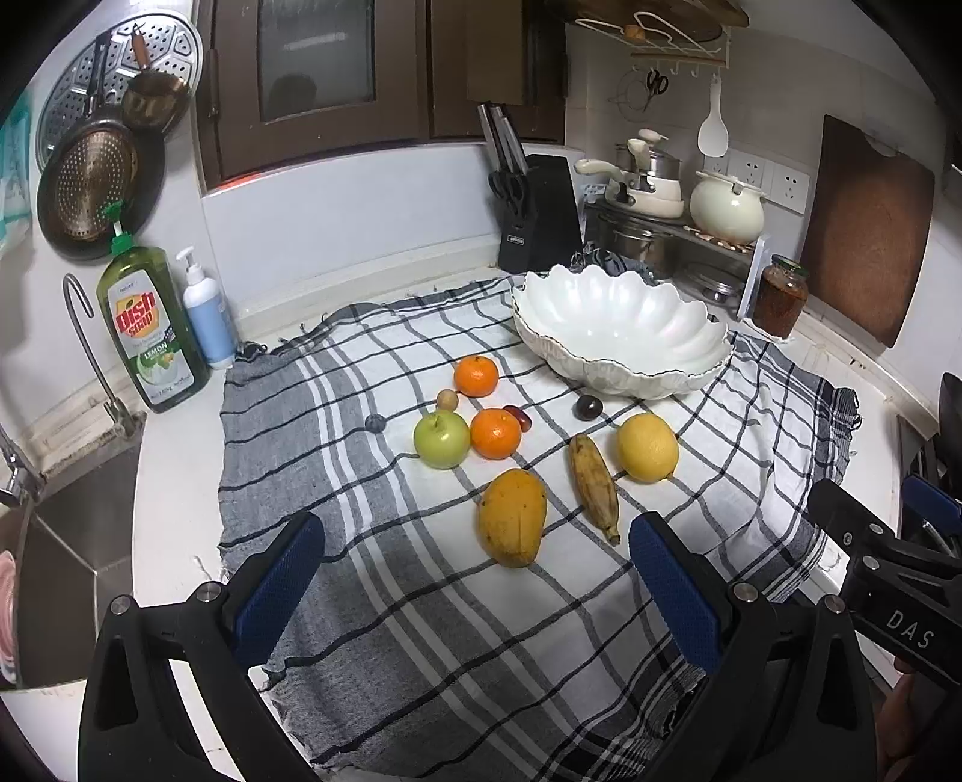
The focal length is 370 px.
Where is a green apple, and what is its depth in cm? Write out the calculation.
Pixel: (441, 440)
Edges: (440, 410), (443, 469)
Size in the image = sqrt((443 - 440)^2 + (469 - 410)^2) = 59 px
Physical size ≈ 5.0 cm
Distance from the camera = focal length * physical size / size in the image = 370 * 5.0 / 59 = 31.4 cm
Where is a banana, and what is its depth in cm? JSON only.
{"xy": [594, 486], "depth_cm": 27.9}
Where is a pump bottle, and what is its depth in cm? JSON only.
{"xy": [208, 319], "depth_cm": 40.7}
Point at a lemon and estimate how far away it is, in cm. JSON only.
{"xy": [648, 447], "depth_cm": 28.2}
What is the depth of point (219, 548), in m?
0.25
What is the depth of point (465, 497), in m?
0.30
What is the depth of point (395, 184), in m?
0.53
